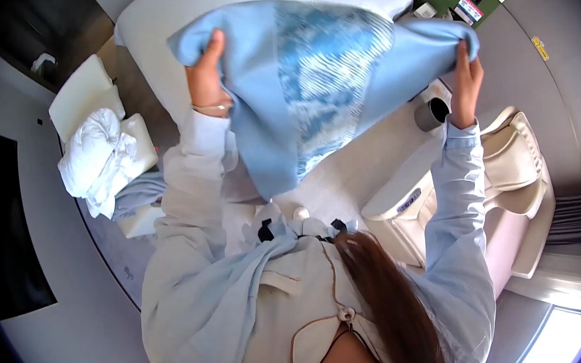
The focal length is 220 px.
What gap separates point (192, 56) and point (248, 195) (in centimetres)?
84.1

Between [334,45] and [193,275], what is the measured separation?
12.27 inches

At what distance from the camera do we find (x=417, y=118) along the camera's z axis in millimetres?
1396

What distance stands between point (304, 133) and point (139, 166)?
1.07 meters

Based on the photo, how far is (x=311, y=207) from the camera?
4.697ft

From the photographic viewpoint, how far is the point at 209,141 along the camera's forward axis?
27.1 cm

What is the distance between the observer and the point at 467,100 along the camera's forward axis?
22.7 centimetres

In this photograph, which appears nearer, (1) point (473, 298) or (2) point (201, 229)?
(1) point (473, 298)

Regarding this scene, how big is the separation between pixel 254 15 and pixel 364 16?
0.13 meters

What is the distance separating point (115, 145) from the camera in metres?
0.92

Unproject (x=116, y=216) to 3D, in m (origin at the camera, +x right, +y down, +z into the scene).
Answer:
(-1.090, 0.232, 1.020)

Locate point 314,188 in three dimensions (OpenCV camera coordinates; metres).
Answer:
(0.163, 0.048, 1.443)

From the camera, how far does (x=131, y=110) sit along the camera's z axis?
4.994 feet

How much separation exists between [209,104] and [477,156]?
40.3cm

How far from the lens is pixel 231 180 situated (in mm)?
990

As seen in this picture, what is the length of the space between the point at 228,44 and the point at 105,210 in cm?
131.8

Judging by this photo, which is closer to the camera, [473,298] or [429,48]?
[473,298]

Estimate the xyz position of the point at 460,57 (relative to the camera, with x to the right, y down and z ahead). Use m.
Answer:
(0.261, -0.187, 0.211)

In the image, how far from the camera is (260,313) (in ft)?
0.64

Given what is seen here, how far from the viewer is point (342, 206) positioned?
1408 mm
